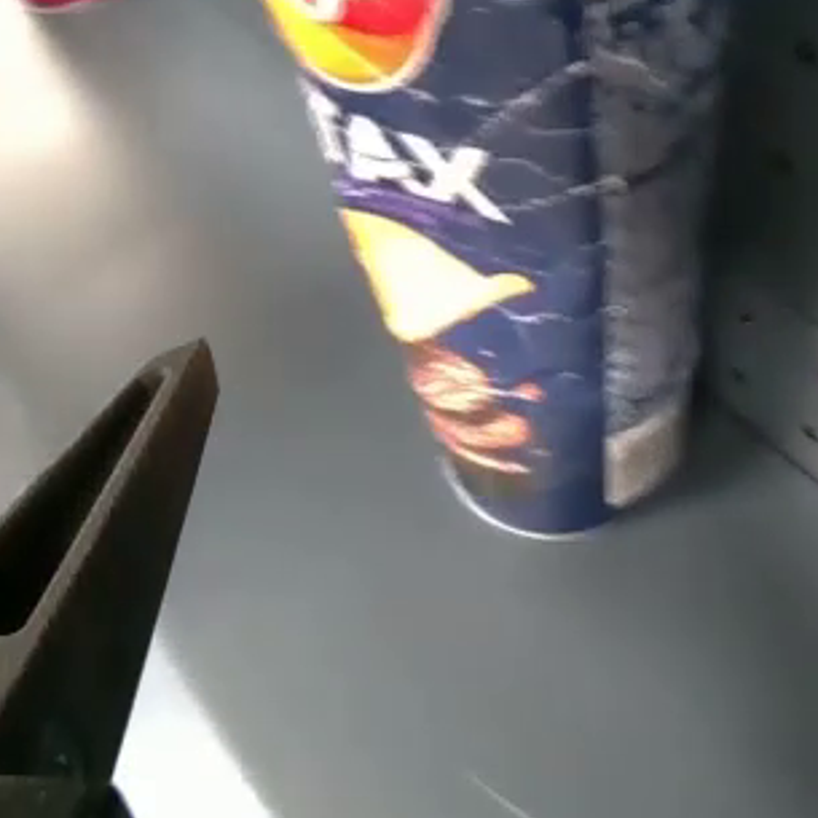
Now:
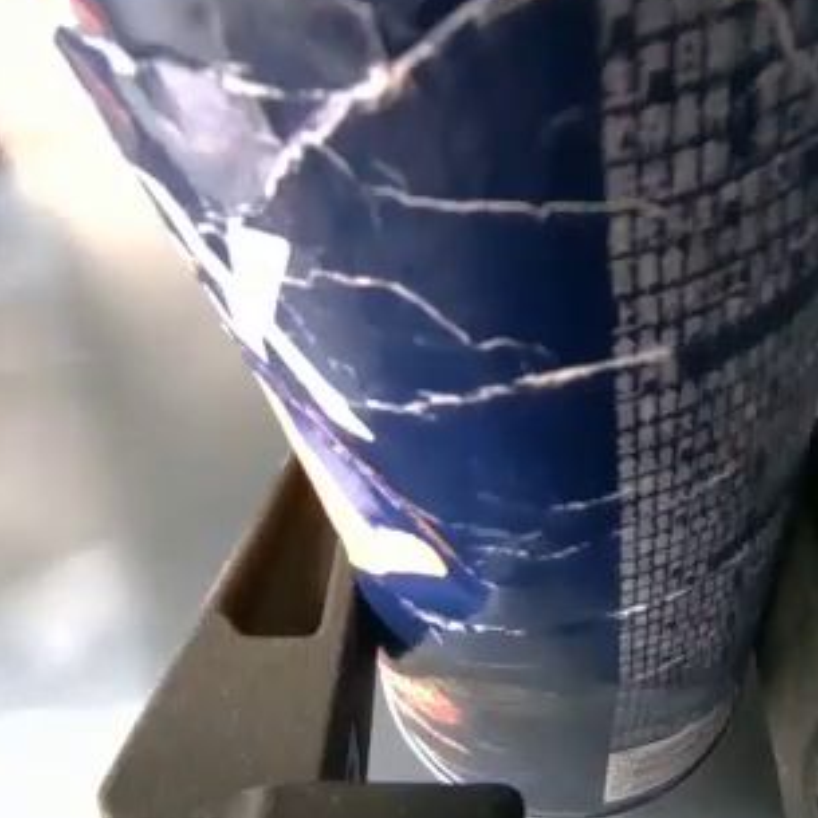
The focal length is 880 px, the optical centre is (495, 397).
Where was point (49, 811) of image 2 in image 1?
hidden
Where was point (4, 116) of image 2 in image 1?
out of view
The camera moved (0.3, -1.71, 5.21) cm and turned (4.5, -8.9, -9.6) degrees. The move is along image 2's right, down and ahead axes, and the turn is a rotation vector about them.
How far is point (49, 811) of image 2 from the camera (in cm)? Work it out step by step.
Match in image 1: hidden, so can't triangulate
Depth ≈ 19.3 cm
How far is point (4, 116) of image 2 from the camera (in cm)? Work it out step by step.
Match in image 1: out of view, so can't triangulate
Depth ≈ 38.8 cm
